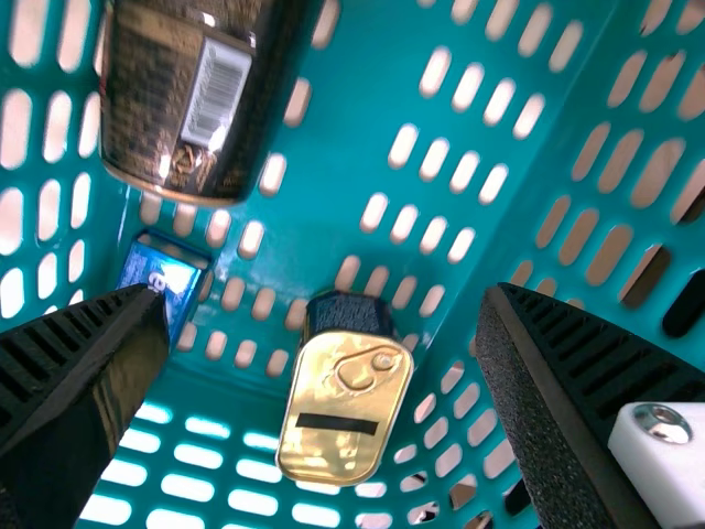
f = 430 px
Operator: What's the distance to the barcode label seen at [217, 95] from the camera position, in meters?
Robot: About 0.142 m.
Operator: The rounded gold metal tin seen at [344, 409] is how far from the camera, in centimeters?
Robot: About 21.8 cm.
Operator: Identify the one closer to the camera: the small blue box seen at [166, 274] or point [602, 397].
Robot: Point [602, 397].
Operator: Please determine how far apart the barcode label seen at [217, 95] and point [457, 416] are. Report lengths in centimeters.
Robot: About 19.0 cm.
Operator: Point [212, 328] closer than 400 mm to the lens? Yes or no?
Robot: Yes.
